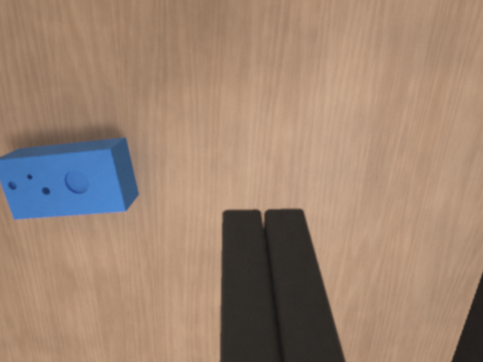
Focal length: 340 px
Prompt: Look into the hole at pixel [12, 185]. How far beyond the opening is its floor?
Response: 0.2 in

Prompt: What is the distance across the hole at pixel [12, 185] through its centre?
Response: 0.3 in

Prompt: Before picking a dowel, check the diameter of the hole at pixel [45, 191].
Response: 0.3 in

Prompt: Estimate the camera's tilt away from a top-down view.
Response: 23 degrees

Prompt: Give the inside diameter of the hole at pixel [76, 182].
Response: 0.8 in

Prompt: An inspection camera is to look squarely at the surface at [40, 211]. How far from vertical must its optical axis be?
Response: 0 degrees

